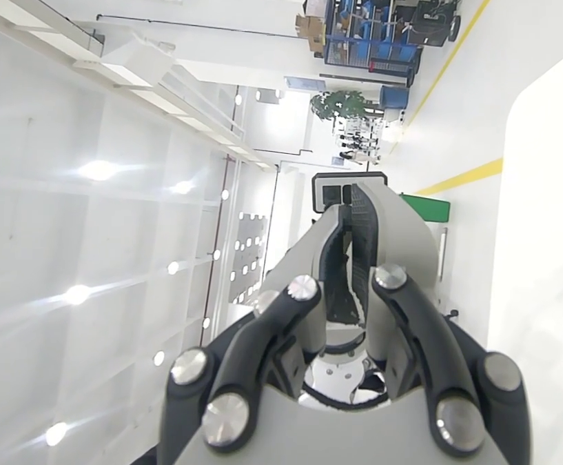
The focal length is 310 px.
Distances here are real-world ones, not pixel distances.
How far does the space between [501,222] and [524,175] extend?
0.09 meters

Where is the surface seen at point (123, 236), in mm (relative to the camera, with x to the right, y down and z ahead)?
(-2425, 7, 5597)

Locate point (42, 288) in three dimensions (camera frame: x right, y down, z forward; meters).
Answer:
(-2.853, 0.634, 4.635)

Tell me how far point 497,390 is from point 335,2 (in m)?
5.53

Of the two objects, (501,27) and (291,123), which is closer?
(501,27)

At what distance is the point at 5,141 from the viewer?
13.830 feet

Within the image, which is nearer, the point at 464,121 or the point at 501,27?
the point at 501,27

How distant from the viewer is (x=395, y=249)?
94 millimetres

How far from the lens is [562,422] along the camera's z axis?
0.961 ft

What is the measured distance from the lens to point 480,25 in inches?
87.21

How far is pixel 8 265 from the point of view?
4.32 m

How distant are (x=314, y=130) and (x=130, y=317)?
17.012 ft

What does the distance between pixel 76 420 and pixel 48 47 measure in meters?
4.99

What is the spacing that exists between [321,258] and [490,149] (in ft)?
7.86

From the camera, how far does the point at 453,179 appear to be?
2.60 meters

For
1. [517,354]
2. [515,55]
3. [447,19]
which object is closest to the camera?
[517,354]

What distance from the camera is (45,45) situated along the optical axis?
4.42 meters

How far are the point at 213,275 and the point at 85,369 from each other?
2932 millimetres

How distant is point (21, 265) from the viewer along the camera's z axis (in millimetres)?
4425

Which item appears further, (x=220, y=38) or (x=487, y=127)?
(x=220, y=38)

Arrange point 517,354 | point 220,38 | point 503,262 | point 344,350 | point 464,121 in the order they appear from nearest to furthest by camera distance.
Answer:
point 344,350, point 517,354, point 503,262, point 464,121, point 220,38

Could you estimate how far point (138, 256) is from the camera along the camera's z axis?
589.0 cm

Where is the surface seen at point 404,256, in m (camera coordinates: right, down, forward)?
(0.040, 0.008, 0.093)
